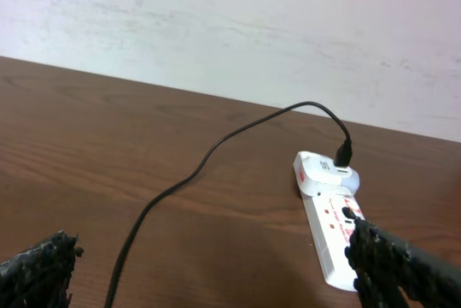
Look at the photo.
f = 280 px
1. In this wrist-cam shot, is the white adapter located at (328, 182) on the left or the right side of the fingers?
Looks like right.
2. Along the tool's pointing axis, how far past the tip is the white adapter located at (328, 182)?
0.21 m forward.
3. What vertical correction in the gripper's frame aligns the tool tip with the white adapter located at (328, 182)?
You'd move 0.10 m down.
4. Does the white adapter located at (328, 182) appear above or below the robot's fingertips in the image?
In the image, the white adapter located at (328, 182) is above the robot's fingertips.
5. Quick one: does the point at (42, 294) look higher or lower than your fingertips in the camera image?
The point at (42, 294) is lower in the camera image.
